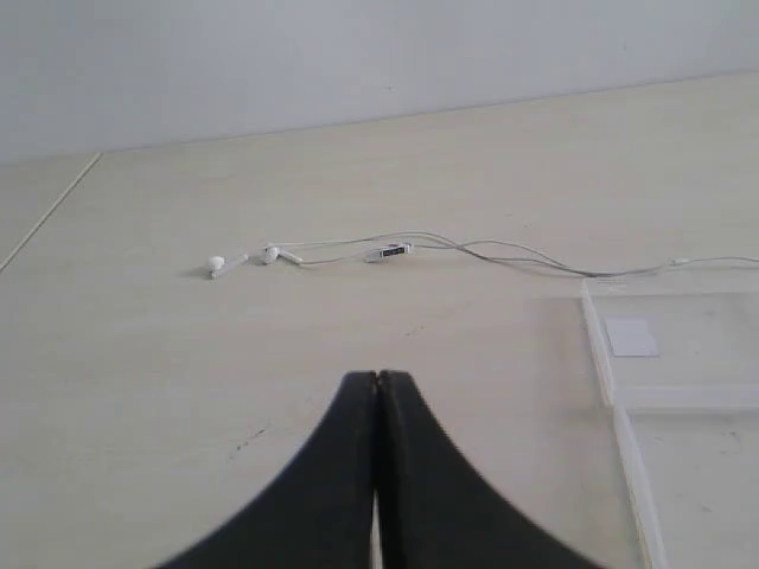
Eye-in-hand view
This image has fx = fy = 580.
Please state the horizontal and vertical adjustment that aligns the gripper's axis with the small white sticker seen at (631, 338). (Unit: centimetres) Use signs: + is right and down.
[14.9, 9.6]
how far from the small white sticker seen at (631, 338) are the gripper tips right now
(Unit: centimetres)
27.5
